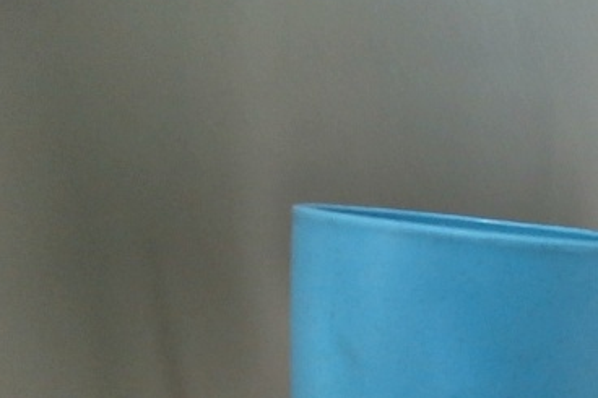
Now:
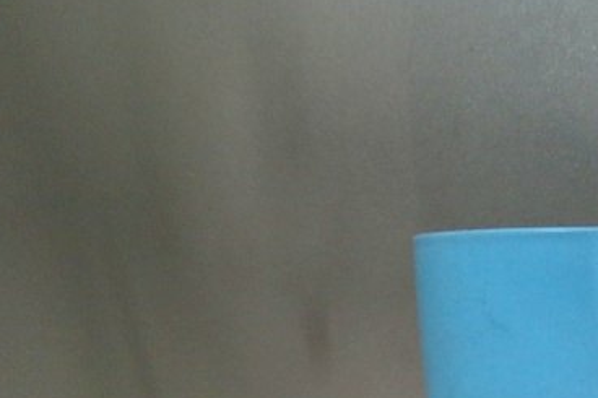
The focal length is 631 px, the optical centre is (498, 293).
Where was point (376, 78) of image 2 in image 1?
out of view
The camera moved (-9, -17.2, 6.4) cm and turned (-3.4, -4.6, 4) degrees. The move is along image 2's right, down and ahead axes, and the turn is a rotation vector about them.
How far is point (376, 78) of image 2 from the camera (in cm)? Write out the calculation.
In image 1: out of view, so can't triangulate
Depth by eye ~ 21.7 cm
